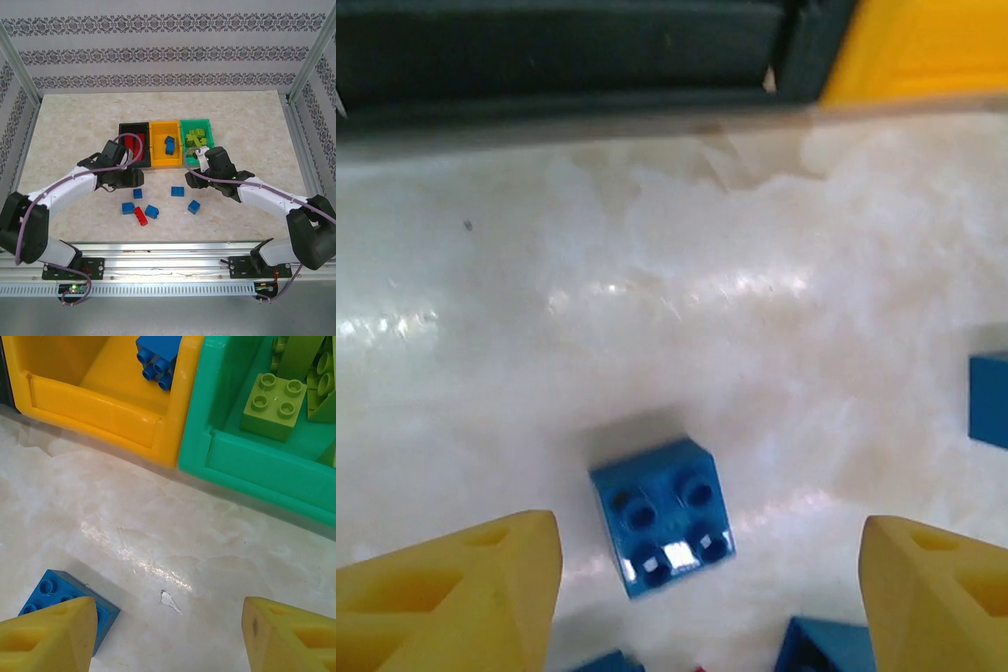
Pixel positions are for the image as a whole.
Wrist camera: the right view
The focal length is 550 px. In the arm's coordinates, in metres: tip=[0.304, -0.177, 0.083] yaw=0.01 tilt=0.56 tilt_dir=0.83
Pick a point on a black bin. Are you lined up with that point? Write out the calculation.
Black bin: pixel (548, 57)
Where the gripper would land: (616, 448)
Error right in the picture ≈ -0.023 m
Error up in the picture ≈ 0.088 m
Picture right, in the arm's axes = (cos(yaw), sin(yaw)) = (cos(0.01), sin(0.01)) = (1.000, 0.010)
Picture up, in the arm's axes = (-sin(yaw), cos(yaw)) = (-0.010, 1.000)
Move = error right · picture right + error up · picture up = -0.023 · (1.000, 0.010) + 0.088 · (-0.010, 1.000) = (-0.024, 0.088) m
New position = tip + move = (0.304, -0.177) + (-0.024, 0.088) = (0.280, -0.089) m
Distance to move = √((-0.024)² + 0.088²) = 0.091 m
Lined up (within 0.02 m)? 0.091 ≥ 0.02, so no
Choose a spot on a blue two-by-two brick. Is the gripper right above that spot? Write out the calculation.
Blue two-by-two brick: pixel (664, 516)
Where the gripper would land: (616, 448)
Error right in the picture ≈ 0.009 m
Error up in the picture ≈ -0.015 m
Picture right, in the arm's axes = (cos(yaw), sin(yaw)) = (cos(0.01), sin(0.01)) = (1.000, 0.010)
Picture up, in the arm's axes = (-sin(yaw), cos(yaw)) = (-0.010, 1.000)
Move = error right · picture right + error up · picture up = 0.009 · (1.000, 0.010) + (-0.015) · (-0.010, 1.000) = (0.009, -0.015) m
New position = tip + move = (0.304, -0.177) + (0.009, -0.015) = (0.313, -0.192) m
Distance to move = √(0.009² + (-0.015)²) = 0.017 m
Lined up (within 0.02 m)? 0.017 < 0.02, so yes
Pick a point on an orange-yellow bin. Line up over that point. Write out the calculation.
Orange-yellow bin: pixel (982, 49)
Where the gripper would land: (616, 448)
Error right in the picture ≈ 0.088 m
Error up in the picture ≈ 0.108 m
Picture right, in the arm's axes = (cos(yaw), sin(yaw)) = (cos(0.01), sin(0.01)) = (1.000, 0.010)
Picture up, in the arm's axes = (-sin(yaw), cos(yaw)) = (-0.010, 1.000)
Move = error right · picture right + error up · picture up = 0.088 · (1.000, 0.010) + 0.108 · (-0.010, 1.000) = (0.087, 0.109) m
New position = tip + move = (0.304, -0.177) + (0.087, 0.109) = (0.391, -0.068) m
Distance to move = √(0.087² + 0.109²) = 0.139 m
Already lined up (within 0.02 m)? 0.139 ≥ 0.02, so no
